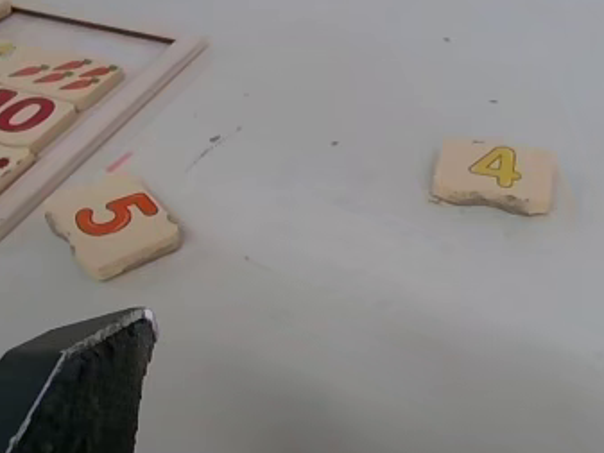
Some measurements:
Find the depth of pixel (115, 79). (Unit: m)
0.254 meters

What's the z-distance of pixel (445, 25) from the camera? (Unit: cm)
29.3 centimeters

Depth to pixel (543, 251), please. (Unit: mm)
191 millimeters

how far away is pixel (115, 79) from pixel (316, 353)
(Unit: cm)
14.0 centimeters

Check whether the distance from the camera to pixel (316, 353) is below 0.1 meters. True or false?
false

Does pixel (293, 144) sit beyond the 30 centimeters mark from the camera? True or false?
false

